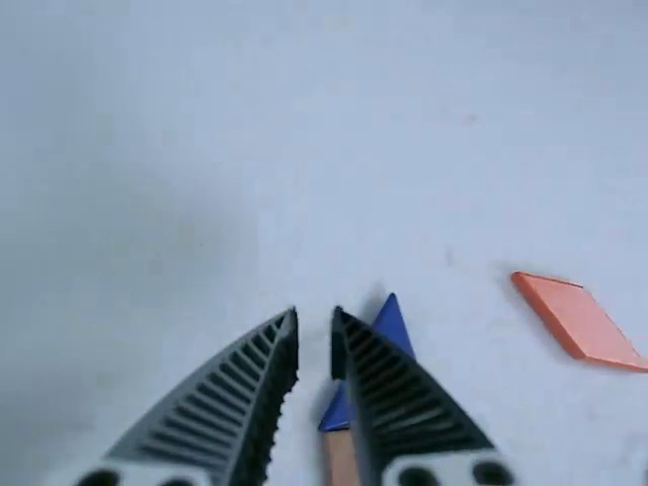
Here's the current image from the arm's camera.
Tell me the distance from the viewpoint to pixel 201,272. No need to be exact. Approximately 189 mm.
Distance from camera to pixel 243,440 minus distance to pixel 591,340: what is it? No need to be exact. Approximately -122 mm.
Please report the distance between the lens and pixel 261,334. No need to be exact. Approximately 111 mm.
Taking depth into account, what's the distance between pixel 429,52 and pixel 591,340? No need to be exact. Approximately 160 mm.
